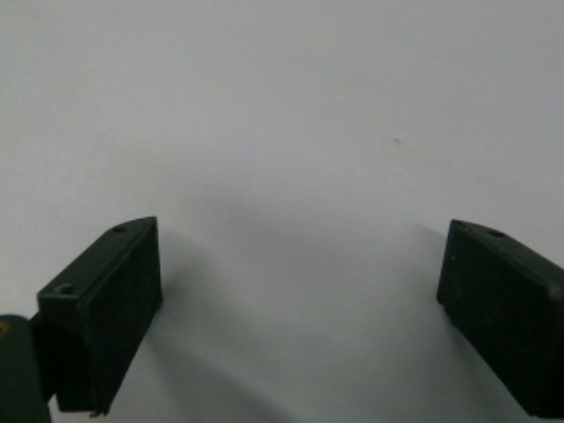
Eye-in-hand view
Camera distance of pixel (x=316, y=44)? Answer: 6.3 in
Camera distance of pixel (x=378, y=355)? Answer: 4.1 in
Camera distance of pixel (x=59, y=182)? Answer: 4.8 in
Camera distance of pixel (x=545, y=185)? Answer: 5.2 in
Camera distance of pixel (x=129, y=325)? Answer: 2.9 in
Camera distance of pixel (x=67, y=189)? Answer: 4.8 in
